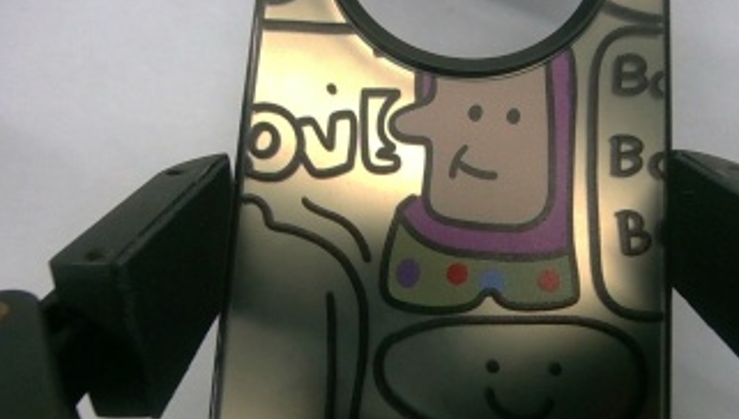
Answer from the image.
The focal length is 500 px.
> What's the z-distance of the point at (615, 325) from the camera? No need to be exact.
Roughly 8 cm.
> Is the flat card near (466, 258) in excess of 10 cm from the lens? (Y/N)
N.
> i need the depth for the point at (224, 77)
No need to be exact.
Roughly 16 cm.
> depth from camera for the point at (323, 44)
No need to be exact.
Roughly 8 cm.
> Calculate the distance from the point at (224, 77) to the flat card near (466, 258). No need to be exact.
Roughly 11 cm.
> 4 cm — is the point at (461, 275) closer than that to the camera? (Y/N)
N.
